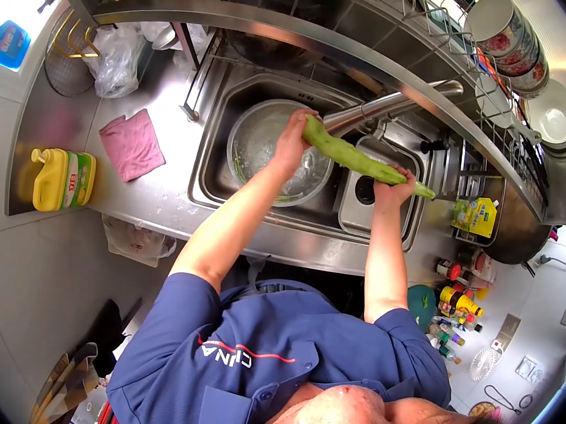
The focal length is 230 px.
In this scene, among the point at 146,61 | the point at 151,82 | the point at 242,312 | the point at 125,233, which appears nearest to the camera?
the point at 242,312

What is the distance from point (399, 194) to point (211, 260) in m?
0.434

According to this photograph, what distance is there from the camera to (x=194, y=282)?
0.285 meters

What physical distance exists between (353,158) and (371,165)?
0.211 feet

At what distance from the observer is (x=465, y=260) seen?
2.323 feet

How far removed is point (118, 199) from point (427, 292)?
1.134m

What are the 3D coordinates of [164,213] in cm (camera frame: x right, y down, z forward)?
(-31.1, 0.8, 53.6)

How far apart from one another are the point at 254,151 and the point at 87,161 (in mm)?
503

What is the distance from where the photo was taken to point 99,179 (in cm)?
48.0

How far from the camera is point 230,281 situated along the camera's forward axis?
2.235 ft

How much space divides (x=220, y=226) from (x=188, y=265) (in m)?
0.084

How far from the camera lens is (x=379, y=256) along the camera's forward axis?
0.449 metres

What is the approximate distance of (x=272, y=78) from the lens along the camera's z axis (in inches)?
22.41

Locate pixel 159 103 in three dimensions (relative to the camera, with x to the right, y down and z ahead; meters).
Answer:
(-0.344, -0.301, 0.506)

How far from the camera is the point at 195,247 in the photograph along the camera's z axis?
1.125ft

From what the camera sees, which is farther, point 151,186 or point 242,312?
point 151,186

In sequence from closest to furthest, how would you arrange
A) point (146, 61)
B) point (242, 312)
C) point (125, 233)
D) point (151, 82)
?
point (242, 312) < point (146, 61) < point (151, 82) < point (125, 233)

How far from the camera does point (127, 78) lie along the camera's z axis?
363 mm

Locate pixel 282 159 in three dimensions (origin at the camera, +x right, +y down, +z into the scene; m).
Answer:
(0.000, -0.095, 0.402)

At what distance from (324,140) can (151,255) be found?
681mm

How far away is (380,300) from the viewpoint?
0.406 metres

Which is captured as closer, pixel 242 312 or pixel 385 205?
pixel 242 312
